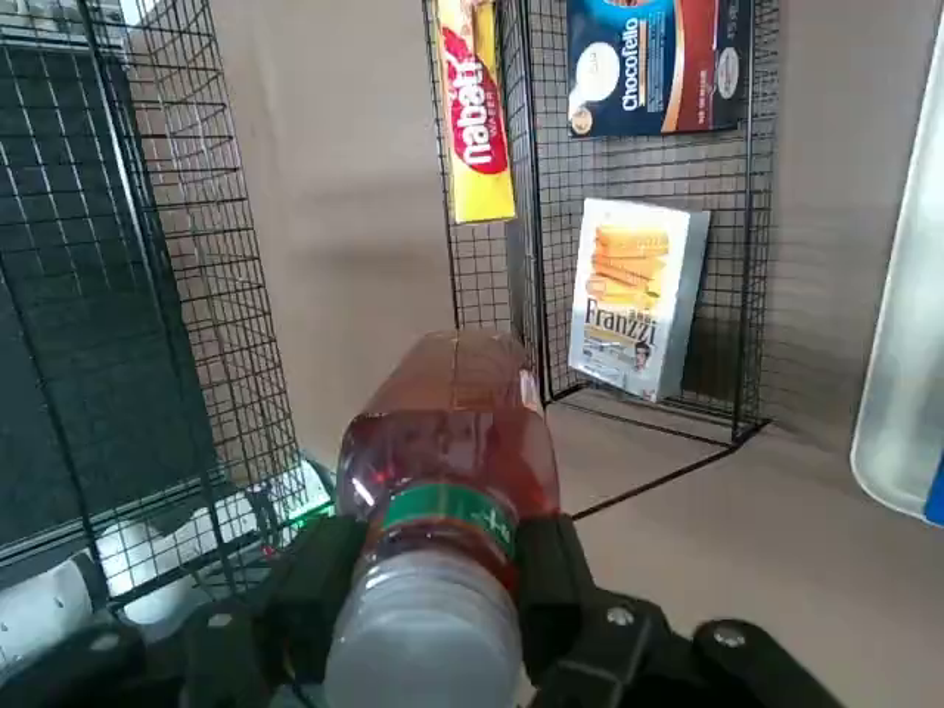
The maximum extent of the white box is roughly 0.16 m.
From the look of it, the white box is 0.47 m from the camera.
The distance of the yellow-and-red pack at (475,111) from the white box at (637,295) is about 0.21 m.
The white box has a width of 0.10 m.
